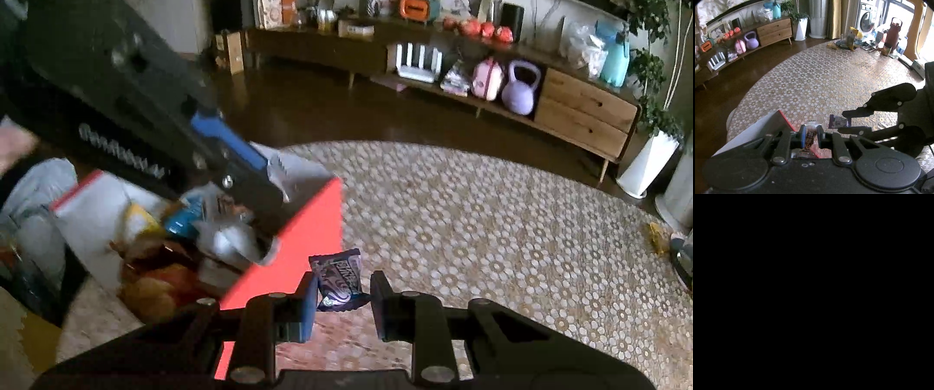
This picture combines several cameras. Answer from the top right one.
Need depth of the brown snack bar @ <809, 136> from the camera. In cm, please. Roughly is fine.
14 cm
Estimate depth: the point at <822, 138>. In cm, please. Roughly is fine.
10 cm
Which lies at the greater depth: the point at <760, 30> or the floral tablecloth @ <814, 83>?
the point at <760, 30>
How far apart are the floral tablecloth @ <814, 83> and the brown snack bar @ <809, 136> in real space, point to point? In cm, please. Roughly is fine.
34 cm
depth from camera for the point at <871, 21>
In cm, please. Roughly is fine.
167 cm
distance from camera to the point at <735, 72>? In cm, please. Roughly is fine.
128 cm
